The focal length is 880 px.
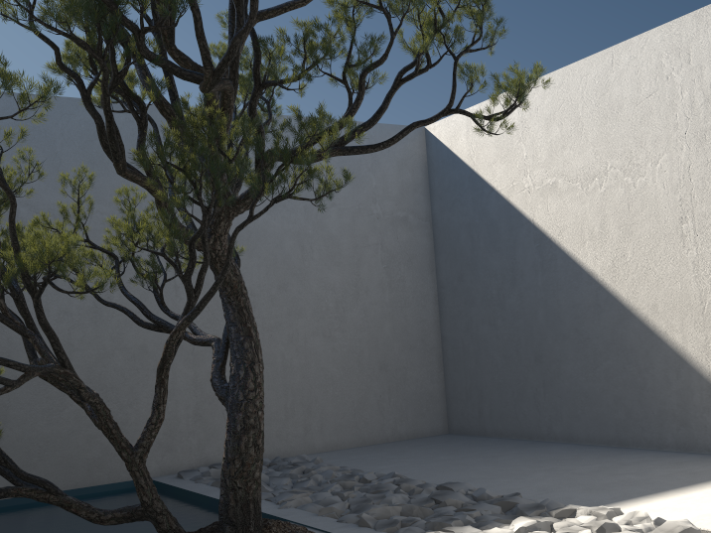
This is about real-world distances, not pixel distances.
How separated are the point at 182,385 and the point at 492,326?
8.27 feet

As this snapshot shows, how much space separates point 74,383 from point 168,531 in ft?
2.49

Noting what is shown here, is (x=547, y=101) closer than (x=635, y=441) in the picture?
No

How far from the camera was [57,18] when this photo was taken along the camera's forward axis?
2.63m

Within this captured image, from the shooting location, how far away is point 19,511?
18.3 ft

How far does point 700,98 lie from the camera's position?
542 cm

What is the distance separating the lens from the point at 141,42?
2880mm

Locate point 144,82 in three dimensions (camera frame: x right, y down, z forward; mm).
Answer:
(-846, -736, 3591)

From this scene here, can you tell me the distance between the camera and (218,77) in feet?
9.58

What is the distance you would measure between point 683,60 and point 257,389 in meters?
3.61

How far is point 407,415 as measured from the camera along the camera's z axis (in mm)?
7507

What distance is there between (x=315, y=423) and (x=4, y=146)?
3.08 m

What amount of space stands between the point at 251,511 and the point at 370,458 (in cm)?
301

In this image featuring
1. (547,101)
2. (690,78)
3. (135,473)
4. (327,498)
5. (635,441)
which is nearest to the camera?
(135,473)

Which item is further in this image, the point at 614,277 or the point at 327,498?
the point at 614,277

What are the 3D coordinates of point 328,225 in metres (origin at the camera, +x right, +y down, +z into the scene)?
(-0.23, -0.34, 7.32)

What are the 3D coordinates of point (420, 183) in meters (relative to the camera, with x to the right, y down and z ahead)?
(0.58, -0.74, 7.85)

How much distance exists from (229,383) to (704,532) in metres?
2.02

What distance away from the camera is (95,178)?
6400mm

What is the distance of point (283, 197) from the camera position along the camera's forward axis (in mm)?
3020

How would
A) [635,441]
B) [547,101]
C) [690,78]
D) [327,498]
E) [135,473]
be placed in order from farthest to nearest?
[547,101]
[635,441]
[690,78]
[327,498]
[135,473]

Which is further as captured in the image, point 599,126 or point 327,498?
point 599,126

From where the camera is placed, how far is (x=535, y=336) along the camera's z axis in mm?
6719
